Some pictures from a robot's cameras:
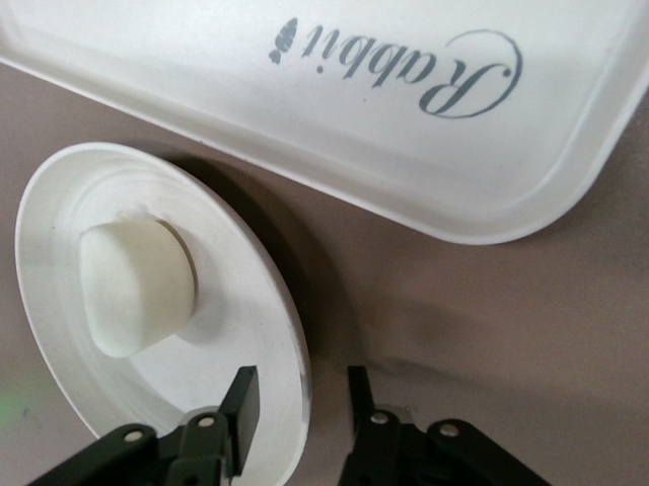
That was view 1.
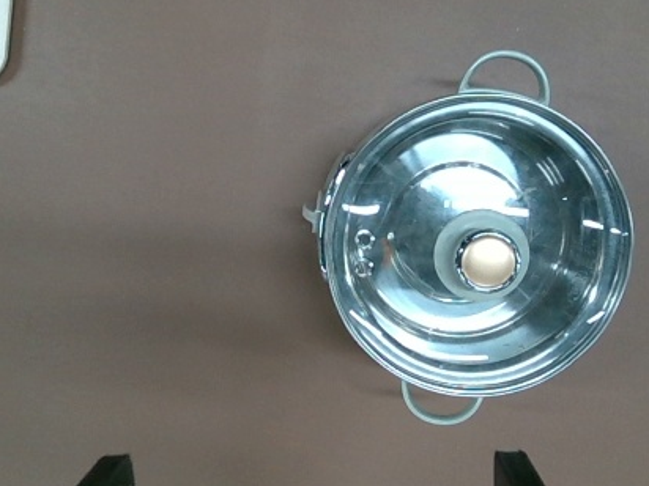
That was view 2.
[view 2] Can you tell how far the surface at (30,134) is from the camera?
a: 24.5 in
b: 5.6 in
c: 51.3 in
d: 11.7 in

a

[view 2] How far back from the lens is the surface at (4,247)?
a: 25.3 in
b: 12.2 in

a

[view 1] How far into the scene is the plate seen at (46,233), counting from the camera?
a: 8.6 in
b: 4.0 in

a

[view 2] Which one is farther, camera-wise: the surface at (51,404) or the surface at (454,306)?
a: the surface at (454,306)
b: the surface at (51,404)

b

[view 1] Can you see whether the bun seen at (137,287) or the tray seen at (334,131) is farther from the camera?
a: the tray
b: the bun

b

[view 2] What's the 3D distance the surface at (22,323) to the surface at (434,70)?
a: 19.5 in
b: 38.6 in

a

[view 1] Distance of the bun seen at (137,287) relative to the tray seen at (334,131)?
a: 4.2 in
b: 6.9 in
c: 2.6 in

a

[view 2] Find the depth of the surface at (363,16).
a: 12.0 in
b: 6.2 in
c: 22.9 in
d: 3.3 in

c

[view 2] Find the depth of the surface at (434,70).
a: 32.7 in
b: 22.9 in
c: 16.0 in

b

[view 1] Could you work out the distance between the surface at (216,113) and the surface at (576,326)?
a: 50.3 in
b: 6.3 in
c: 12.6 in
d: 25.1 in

b

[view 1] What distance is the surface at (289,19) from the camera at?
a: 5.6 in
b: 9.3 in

a

